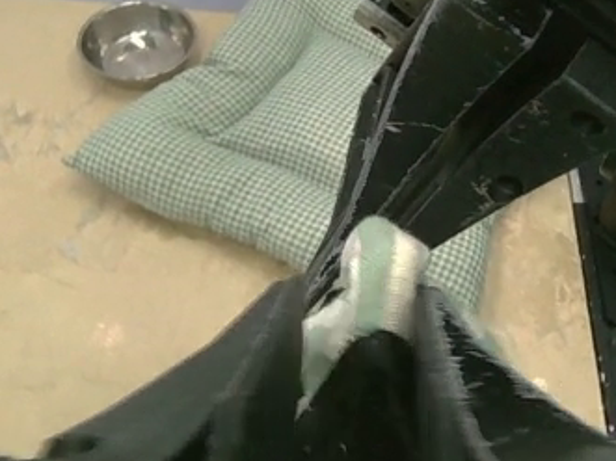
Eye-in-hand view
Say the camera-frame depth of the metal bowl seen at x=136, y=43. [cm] 76.6 centimeters
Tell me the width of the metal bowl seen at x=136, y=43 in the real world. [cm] 11.3 centimeters
